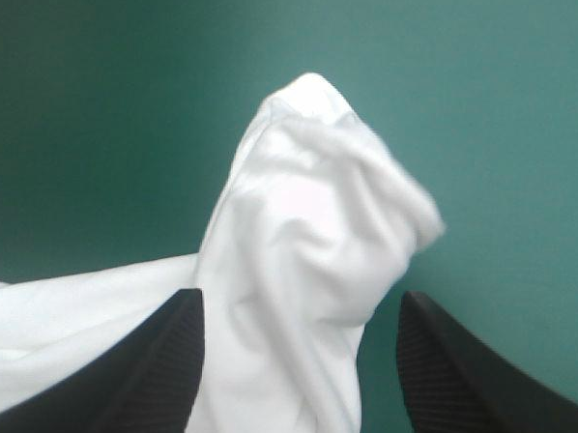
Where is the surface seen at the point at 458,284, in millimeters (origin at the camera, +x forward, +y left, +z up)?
(214, -75, -30)

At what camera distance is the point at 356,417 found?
0.206 metres

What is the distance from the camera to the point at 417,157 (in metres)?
0.218

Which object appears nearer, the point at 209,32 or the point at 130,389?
the point at 130,389

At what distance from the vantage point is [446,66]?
0.714 feet

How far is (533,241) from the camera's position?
21.0 cm

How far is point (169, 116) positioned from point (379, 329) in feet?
0.470

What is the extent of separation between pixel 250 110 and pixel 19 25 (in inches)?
5.27

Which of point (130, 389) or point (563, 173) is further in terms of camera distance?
point (563, 173)

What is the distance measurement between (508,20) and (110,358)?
215 millimetres

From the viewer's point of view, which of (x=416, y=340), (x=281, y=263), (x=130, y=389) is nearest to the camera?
(x=130, y=389)

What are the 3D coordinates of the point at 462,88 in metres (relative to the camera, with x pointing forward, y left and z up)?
(0.216, -0.079, 0.059)

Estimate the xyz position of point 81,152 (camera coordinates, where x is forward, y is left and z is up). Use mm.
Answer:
(243, 105, 33)

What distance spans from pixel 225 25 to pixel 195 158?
0.068 metres

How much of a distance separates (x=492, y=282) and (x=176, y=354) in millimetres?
159

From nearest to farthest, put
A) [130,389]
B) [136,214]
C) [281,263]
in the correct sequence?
[130,389], [281,263], [136,214]

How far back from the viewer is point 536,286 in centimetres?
20.9

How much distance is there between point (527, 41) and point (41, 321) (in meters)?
0.266

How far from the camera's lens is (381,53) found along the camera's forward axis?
22.3cm

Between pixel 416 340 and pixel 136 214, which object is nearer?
pixel 416 340

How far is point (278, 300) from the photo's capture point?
0.650ft

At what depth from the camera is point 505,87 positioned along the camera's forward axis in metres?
0.213

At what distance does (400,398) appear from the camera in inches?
8.51
